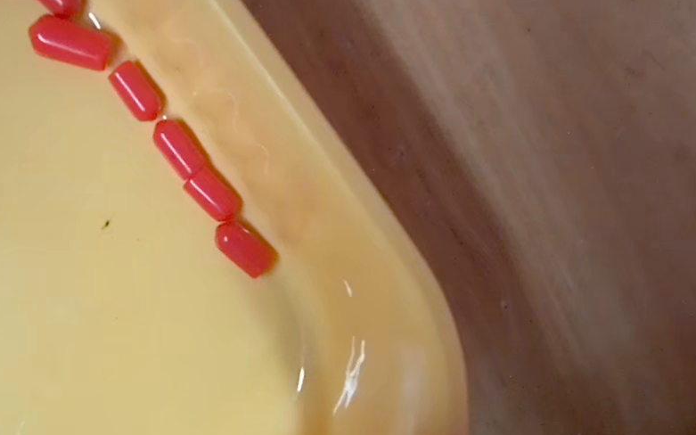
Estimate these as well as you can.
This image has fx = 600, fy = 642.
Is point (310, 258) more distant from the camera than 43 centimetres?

No

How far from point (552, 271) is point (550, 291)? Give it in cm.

0.6

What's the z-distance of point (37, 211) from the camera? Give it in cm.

16.7

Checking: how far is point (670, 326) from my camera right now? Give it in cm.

24.7

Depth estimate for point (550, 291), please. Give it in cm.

23.1

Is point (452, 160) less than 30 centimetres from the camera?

Yes

